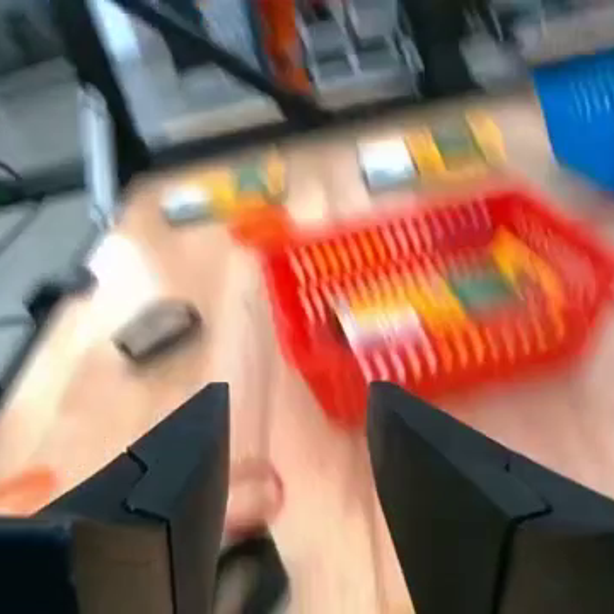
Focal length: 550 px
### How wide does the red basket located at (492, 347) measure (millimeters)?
Probably around 149 mm.

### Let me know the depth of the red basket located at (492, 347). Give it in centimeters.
Roughly 24.5 cm from the viewpoint.

